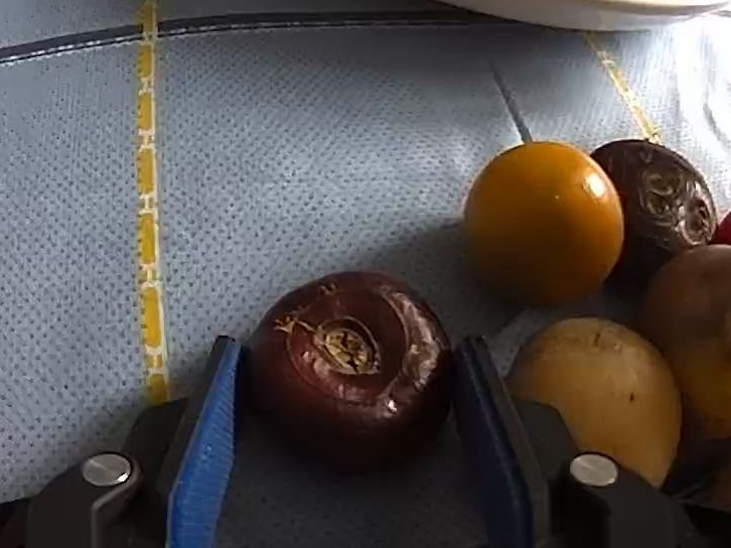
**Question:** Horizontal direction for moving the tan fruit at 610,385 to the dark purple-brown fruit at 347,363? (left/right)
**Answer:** Left.

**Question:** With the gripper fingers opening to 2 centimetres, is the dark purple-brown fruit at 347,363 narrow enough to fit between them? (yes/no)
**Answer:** No.

